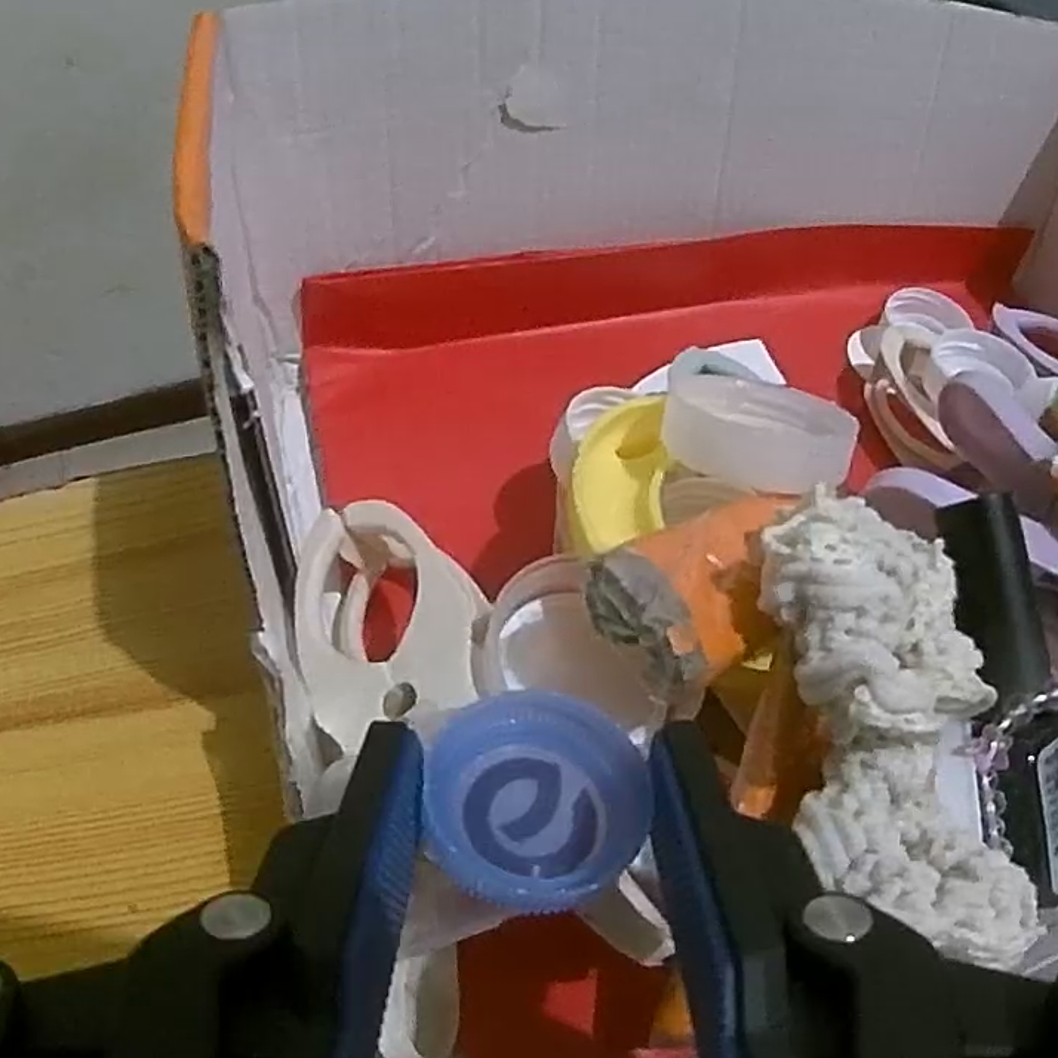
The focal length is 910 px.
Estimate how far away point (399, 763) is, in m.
0.108
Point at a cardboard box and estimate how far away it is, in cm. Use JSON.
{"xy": [679, 80], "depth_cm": 22.2}
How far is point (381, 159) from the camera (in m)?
0.215
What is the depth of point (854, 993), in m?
0.066
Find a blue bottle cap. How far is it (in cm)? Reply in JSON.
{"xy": [534, 797], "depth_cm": 12.1}
